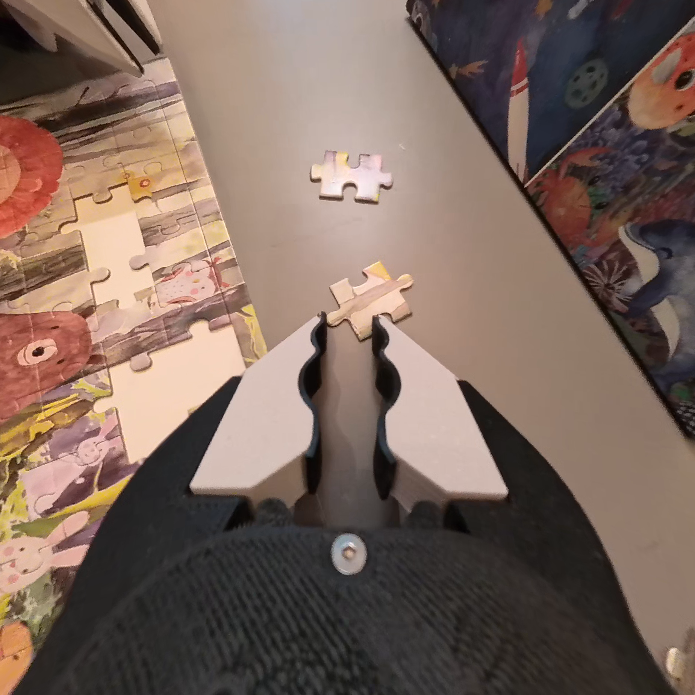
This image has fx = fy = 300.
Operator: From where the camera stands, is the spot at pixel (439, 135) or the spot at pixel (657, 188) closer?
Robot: The spot at pixel (657, 188)
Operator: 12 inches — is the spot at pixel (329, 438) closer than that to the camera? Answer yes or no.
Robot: Yes
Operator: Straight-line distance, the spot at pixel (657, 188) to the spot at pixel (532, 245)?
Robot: Approximately 2.0 inches
